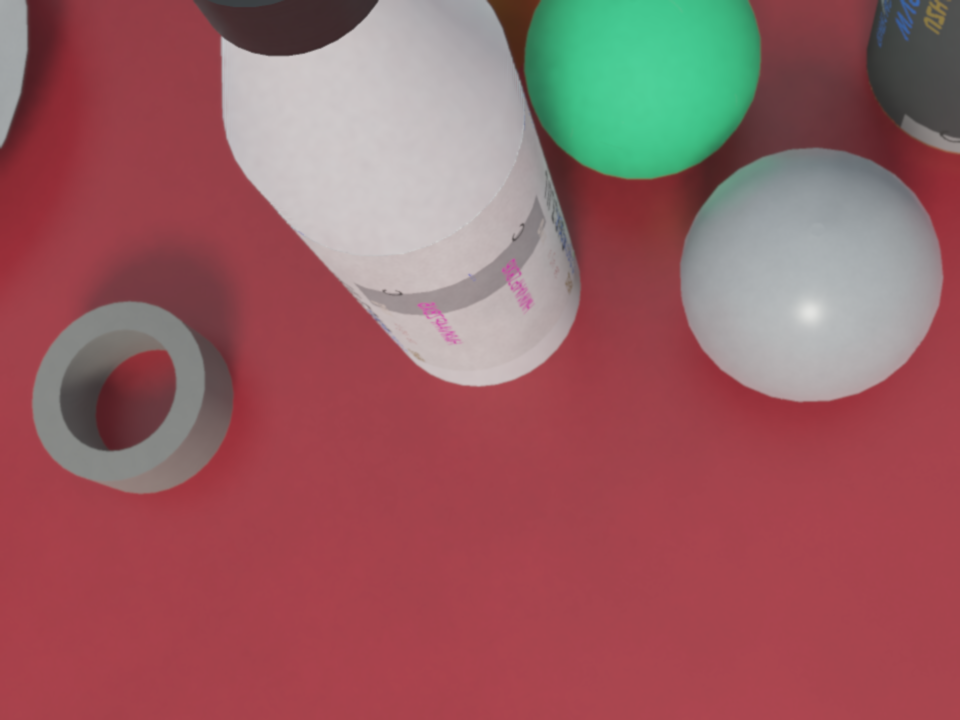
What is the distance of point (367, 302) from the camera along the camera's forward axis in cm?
25.5

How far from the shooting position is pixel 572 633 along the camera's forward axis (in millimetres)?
288

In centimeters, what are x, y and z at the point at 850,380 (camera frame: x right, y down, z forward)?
(7.9, 0.4, 25.7)

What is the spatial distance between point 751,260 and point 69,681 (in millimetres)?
200

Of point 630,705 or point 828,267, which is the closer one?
point 828,267

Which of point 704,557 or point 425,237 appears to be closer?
point 425,237

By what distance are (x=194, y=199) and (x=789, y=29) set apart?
0.17m

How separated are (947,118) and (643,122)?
74 millimetres

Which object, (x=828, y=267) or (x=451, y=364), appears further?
(x=451, y=364)

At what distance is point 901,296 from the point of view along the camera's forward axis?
247mm

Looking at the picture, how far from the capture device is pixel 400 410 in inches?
12.26

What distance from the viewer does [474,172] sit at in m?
0.20

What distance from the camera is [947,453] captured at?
283mm

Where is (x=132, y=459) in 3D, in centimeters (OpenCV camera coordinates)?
(-8.7, 2.5, 30.1)

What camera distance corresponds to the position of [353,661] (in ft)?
0.97

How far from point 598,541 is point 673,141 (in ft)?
0.32

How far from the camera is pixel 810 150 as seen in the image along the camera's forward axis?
0.26m
